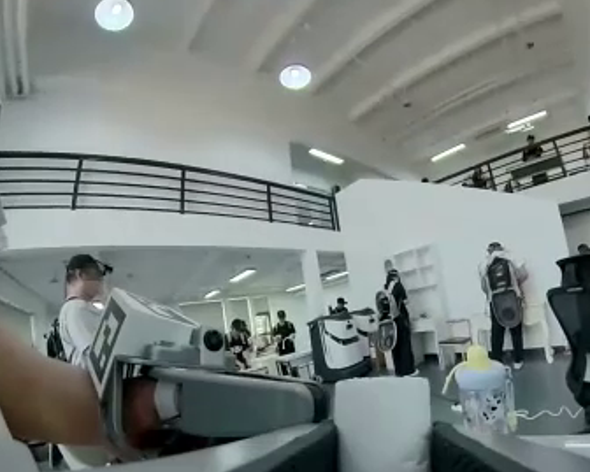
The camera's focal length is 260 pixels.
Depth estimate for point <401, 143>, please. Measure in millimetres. It's 6444 millimetres away.
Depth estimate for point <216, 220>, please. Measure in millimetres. It's 3981 millimetres away.
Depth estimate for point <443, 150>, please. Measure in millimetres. It's 5663 millimetres away.
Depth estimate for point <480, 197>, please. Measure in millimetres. It's 3029 millimetres away.
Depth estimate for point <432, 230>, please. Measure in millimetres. It's 3394 millimetres away.
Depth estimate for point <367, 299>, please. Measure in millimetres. It's 3911 millimetres away.
